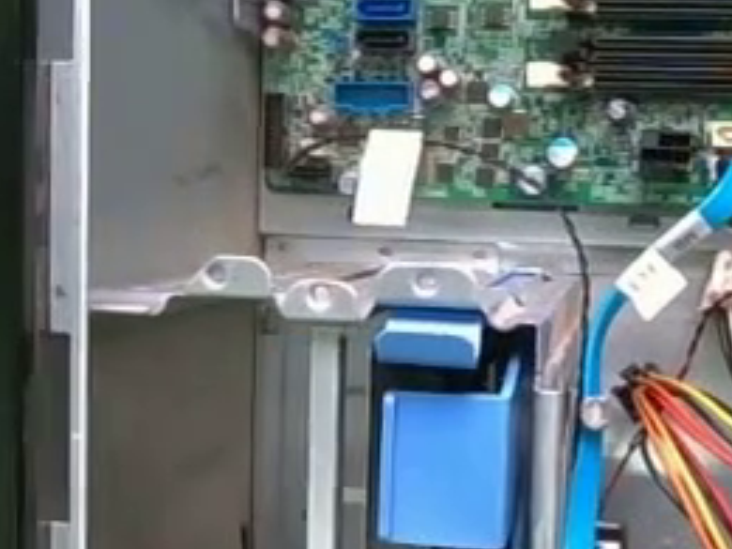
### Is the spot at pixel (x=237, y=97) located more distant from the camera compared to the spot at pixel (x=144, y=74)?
Yes

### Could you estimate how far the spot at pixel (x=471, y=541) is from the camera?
186 mm

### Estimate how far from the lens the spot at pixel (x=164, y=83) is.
279 mm

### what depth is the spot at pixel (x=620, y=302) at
269 mm

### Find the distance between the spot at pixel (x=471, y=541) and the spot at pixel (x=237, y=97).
177 mm

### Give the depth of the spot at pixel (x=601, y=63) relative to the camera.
306 mm

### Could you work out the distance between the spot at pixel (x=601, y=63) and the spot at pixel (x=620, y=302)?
76 mm

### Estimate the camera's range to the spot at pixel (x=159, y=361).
281 mm

